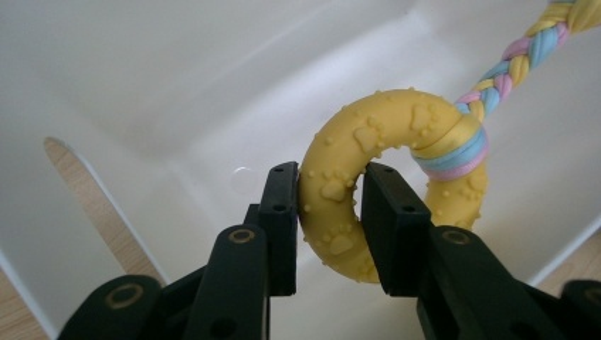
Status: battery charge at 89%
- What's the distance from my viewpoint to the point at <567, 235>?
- approximately 0.239 metres
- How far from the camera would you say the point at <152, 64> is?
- approximately 0.187 metres
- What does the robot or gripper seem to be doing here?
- Handling a ring-shaped toy
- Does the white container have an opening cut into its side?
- Yes, there is a long rounded slot in its side.
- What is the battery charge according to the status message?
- 89%
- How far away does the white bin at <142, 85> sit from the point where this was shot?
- approximately 0.193 metres
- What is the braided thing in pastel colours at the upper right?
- It is a braided strap or rope attached to a toy.
